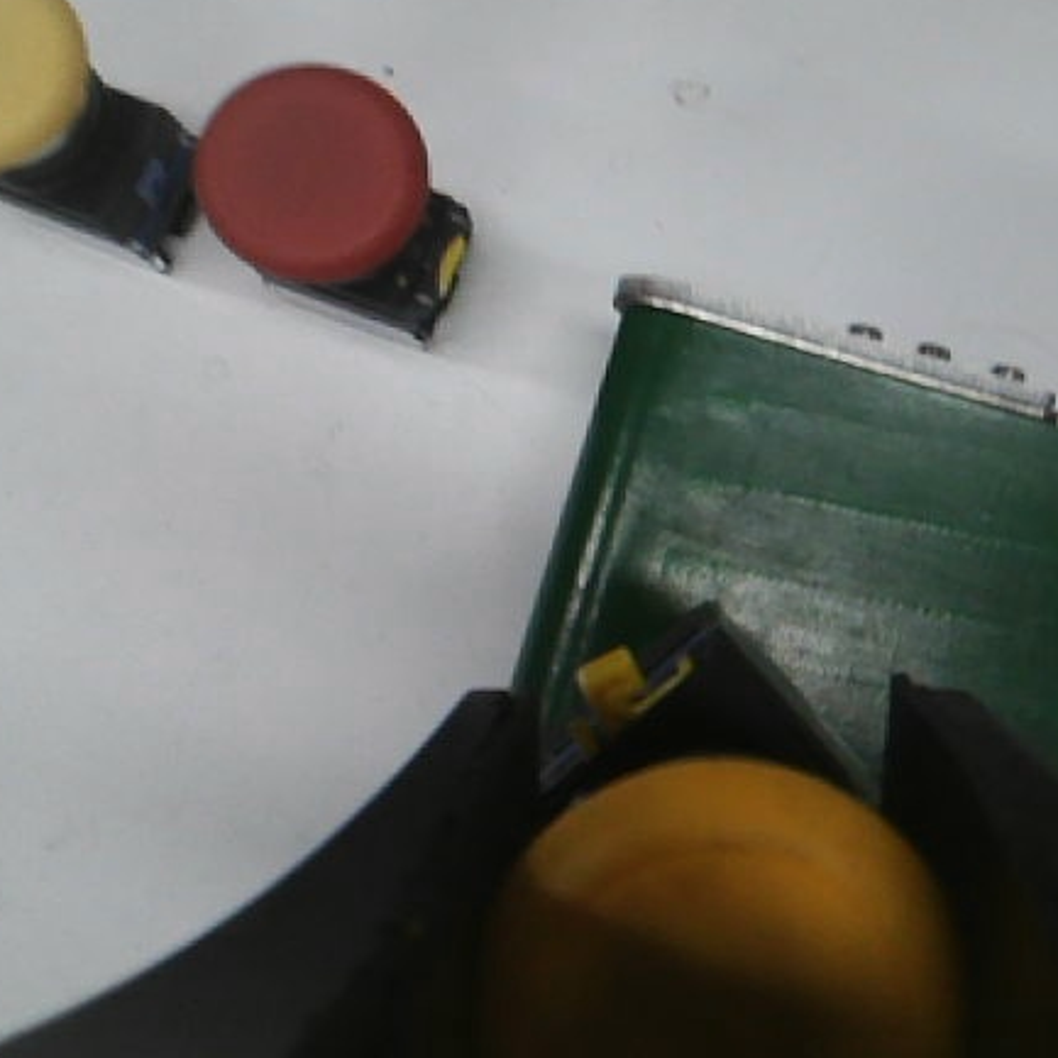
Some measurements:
Operator: Someone meant to say 'the right one' of the red button near (311, 160) and the yellow button near (3, 35), as the camera sees them, but said 'the left one' by mistake. Which did they intend, the yellow button near (3, 35) or the red button near (311, 160)?
Robot: the red button
Operator: If I poke the left side of the red button near (311, 160), as seen in the image, does it move closer to the yellow button near (3, 35)?
Robot: no
